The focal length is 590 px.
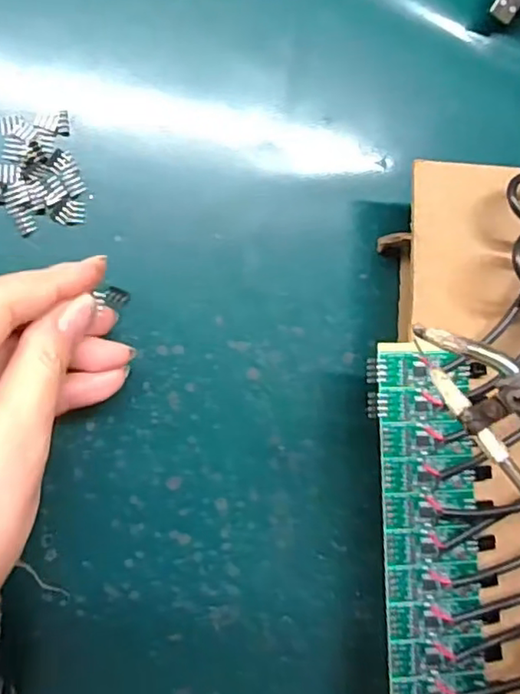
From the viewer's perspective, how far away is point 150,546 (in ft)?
0.843

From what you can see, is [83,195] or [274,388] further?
[274,388]

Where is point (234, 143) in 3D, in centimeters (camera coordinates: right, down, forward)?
(-1.2, -9.1, 25.8)

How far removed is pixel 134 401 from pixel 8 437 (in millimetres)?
80

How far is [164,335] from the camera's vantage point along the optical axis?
0.255 metres

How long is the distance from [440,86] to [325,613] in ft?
0.809

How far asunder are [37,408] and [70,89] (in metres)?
0.142

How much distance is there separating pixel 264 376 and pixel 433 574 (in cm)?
9.9

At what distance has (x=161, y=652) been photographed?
0.260 metres

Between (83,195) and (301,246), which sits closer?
(83,195)

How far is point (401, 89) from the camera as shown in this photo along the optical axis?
0.907ft

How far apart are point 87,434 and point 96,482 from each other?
2.0 cm

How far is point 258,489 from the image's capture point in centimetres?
26.7

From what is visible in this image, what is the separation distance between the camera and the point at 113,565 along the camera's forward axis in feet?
0.832

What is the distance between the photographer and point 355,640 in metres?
0.280

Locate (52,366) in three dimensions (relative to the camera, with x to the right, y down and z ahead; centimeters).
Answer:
(-7.0, 0.6, 19.6)

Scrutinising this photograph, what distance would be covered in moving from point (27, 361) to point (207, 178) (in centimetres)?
11.5

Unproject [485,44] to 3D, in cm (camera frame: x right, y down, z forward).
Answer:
(10.8, -14.6, 28.5)

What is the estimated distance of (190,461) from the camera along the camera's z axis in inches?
10.22

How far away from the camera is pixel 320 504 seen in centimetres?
27.4
